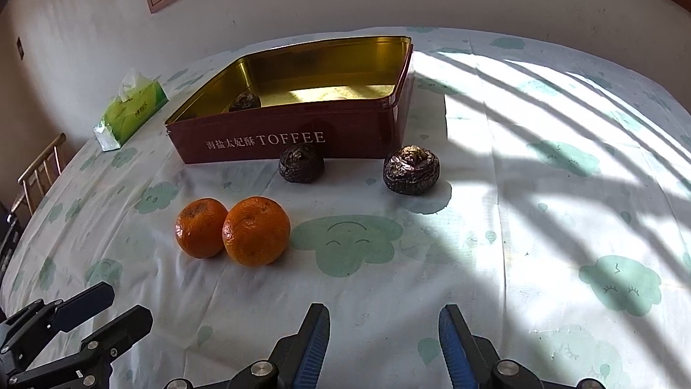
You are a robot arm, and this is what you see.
- If this photo were turned upside down, which would then appear lower in it: the mandarin seen at (x=255, y=231) or the dark small fruit seen at (x=247, y=100)?
= the dark small fruit
- If the box drawn around the dark wrinkled fruit seen at (x=410, y=172) is expanded until it covers the mandarin seen at (x=255, y=231) too, which vertical edge of the box stays where it was, the right or left one?
= right
- If the image is cropped to the columns between its right edge and the dark small fruit seen at (x=247, y=100)'s center, is the dark wrinkled fruit seen at (x=410, y=172)'s center inside the crop?
= yes
- Is it true that the dark wrinkled fruit seen at (x=410, y=172) is closer to the camera than the dark small fruit seen at (x=247, y=100)?
= yes
- Suppose a leash fixed at the camera lets a toy go as far as the dark wrinkled fruit seen at (x=410, y=172) at most. Could the toy get to the dark small fruit seen at (x=247, y=100)?
= no
